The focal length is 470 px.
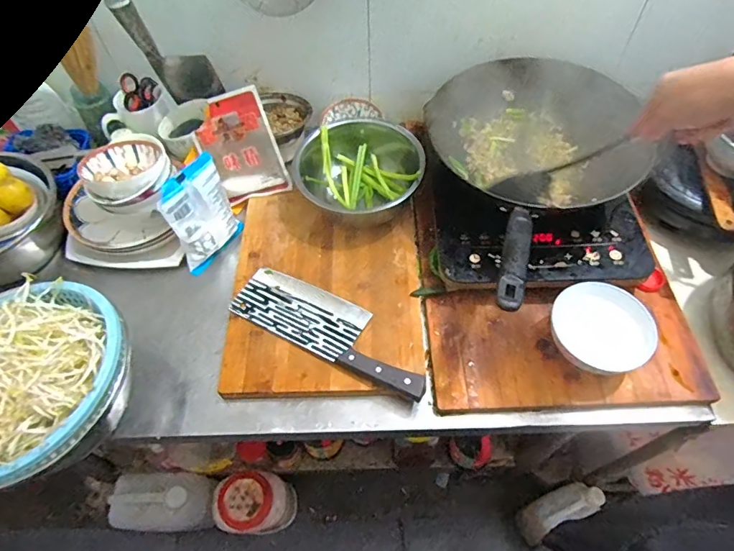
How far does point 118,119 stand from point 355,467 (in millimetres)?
930

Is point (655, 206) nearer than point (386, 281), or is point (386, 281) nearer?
point (386, 281)

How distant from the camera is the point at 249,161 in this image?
0.791 meters

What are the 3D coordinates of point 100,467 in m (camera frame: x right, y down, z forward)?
(-0.667, 0.479, 1.173)

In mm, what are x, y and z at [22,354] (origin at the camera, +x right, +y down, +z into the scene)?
(-364, 84, 496)

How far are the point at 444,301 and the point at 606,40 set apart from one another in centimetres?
56.7

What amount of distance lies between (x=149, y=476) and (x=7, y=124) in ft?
2.570

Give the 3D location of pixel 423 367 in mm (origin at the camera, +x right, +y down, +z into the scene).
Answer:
(76, 124, 632)

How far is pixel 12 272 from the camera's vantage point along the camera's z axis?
74.4 centimetres

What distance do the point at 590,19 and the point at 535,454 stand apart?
98.3 cm

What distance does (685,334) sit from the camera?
65.7cm

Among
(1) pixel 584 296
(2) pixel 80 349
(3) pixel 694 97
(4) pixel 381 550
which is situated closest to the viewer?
(3) pixel 694 97

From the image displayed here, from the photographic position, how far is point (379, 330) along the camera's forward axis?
2.171 feet

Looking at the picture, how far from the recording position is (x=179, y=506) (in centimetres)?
106.3

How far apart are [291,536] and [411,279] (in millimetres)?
959

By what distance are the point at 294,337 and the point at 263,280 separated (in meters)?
0.112

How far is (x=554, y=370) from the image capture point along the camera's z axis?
2.093 feet

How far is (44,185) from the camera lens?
770mm

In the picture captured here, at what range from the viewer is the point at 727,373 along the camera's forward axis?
0.650 metres

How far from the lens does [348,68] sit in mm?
858

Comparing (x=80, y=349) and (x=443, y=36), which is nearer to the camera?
(x=80, y=349)

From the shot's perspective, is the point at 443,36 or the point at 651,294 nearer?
the point at 651,294

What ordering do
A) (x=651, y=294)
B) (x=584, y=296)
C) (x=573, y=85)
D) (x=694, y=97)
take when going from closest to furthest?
(x=694, y=97), (x=584, y=296), (x=651, y=294), (x=573, y=85)
